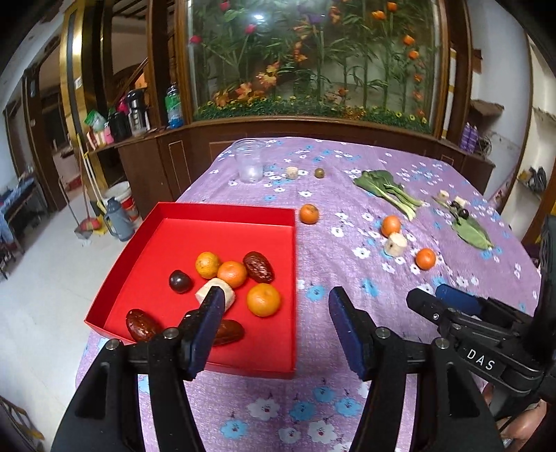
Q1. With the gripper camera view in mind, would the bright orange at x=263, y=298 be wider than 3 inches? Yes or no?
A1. no

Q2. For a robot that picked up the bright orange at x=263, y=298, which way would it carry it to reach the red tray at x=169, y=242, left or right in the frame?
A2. left

